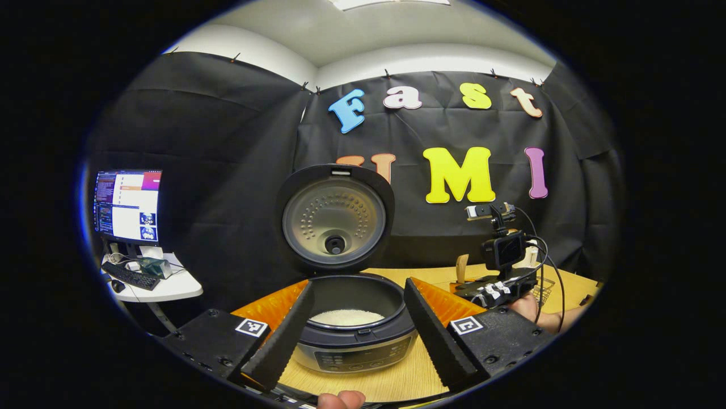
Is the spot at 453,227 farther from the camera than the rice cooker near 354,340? Yes
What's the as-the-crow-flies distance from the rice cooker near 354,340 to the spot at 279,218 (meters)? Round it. 0.23
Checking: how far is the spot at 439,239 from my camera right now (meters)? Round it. 0.74
